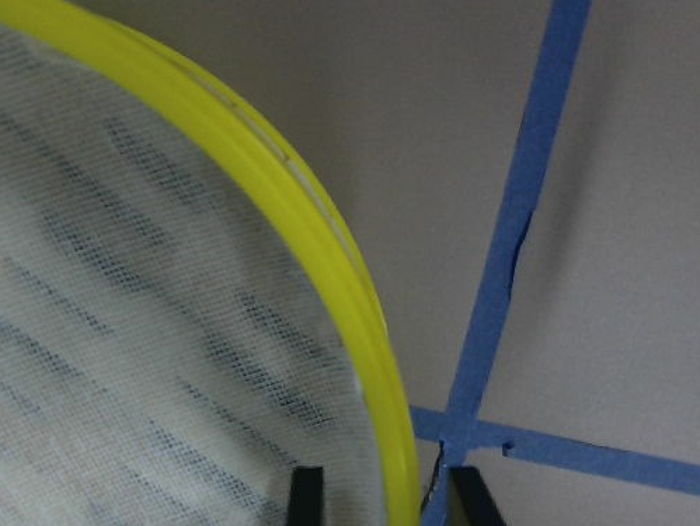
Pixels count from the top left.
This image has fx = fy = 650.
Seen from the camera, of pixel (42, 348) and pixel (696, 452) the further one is pixel (696, 452).
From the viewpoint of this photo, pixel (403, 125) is 0.170m away.
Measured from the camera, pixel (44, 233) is 0.158m away.
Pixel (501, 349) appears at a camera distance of 0.186m.
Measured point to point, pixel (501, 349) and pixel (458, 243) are 0.034m apart.
